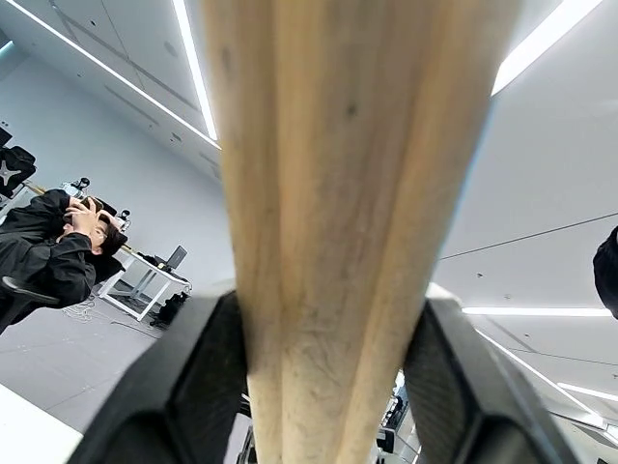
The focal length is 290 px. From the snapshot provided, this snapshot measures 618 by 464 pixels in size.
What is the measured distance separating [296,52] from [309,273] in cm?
3.8

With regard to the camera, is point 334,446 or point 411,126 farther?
point 334,446

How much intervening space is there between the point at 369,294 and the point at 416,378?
0.027 meters

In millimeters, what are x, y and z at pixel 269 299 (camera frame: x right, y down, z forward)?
(-11, 11, 68)

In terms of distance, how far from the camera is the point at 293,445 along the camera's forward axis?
0.312ft

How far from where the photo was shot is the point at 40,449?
37.3 cm

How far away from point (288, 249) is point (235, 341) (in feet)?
0.104

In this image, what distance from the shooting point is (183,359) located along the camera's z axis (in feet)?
0.190

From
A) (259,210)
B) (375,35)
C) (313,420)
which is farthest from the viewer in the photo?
(313,420)

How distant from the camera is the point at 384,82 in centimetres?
4.2

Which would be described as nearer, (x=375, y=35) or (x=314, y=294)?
(x=375, y=35)

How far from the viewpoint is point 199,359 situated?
0.196 feet

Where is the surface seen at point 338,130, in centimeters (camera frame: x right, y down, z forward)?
(0.3, -1.9, 4.6)

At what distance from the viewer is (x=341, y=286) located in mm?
63

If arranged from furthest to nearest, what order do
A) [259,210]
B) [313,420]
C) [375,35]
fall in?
[313,420] → [259,210] → [375,35]

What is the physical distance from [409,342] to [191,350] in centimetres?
5.2

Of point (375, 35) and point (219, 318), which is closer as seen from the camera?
point (375, 35)

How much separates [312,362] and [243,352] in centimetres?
2.0

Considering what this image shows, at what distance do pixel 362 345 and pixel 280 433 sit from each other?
0.049m

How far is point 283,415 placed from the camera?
0.296ft

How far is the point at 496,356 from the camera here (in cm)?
6.0

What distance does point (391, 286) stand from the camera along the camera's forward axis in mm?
63

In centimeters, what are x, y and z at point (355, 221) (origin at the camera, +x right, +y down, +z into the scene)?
(0.7, -0.6, 5.5)
